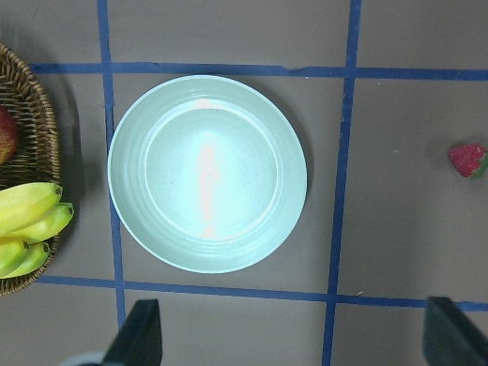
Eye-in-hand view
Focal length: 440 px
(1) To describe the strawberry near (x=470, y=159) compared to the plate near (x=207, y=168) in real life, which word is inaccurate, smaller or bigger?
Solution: bigger
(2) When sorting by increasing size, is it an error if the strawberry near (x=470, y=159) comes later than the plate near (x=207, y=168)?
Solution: yes
